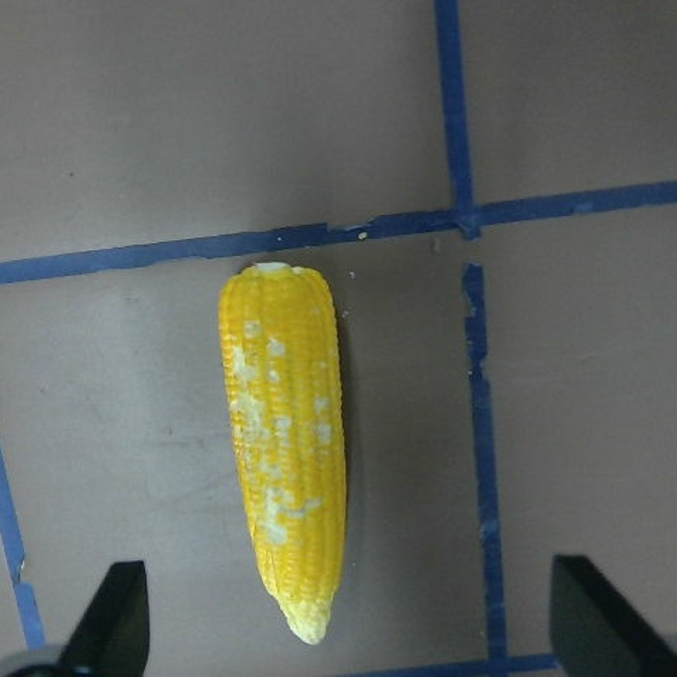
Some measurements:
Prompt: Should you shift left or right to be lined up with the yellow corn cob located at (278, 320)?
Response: left

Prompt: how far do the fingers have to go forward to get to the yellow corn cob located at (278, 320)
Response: 10.7 cm

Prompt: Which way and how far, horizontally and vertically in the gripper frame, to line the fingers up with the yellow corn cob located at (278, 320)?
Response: 1.9 cm left, 5.3 cm up

